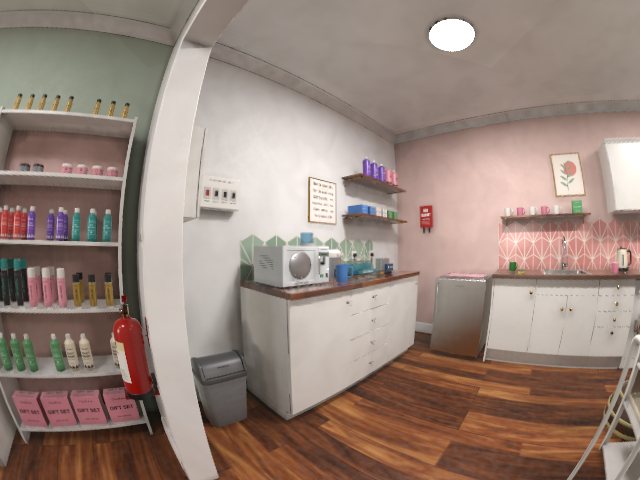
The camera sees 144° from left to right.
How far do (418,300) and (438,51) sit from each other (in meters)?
2.911

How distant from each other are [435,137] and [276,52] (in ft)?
7.663

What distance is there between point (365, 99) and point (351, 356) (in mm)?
2529

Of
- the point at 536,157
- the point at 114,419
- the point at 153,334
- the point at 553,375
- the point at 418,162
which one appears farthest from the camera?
the point at 418,162

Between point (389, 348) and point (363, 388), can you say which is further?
point (389, 348)

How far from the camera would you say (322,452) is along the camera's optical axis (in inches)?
42.74

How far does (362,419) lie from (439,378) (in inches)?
35.05

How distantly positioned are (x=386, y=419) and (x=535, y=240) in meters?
2.402

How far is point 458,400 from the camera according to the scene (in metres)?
1.457

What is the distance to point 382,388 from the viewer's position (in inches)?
71.07

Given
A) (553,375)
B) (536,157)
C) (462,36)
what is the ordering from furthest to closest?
(536,157), (553,375), (462,36)

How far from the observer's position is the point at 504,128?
2315 millimetres

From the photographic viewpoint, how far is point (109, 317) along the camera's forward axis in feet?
3.669

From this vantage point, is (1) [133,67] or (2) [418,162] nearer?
(1) [133,67]

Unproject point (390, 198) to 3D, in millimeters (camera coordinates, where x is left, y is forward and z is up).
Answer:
(-956, 3331, 563)

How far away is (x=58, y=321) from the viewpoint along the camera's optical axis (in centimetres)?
86.5

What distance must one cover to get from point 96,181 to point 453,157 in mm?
3542

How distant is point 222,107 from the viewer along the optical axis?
65.97 inches

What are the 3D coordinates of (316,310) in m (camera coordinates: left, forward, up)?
(0.021, 1.514, -0.431)

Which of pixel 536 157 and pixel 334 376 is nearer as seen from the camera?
pixel 334 376

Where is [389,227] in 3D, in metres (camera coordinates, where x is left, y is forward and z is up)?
(-0.922, 3.289, 0.166)

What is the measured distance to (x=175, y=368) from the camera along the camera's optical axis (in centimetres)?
77.2

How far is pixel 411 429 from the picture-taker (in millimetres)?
1232
